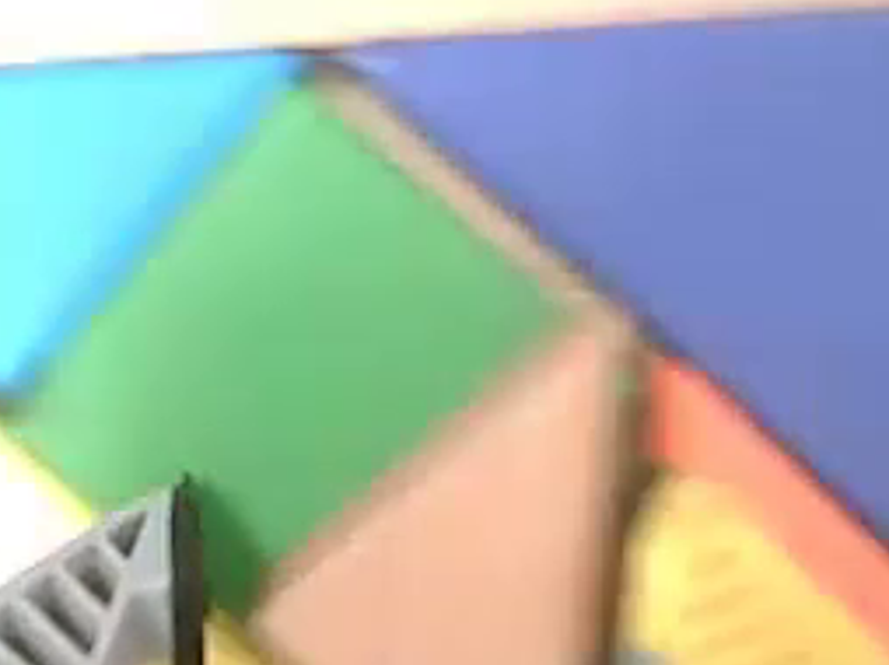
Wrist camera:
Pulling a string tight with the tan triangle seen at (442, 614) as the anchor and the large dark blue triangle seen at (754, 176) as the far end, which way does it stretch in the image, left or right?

right

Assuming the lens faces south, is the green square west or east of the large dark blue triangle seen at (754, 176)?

east

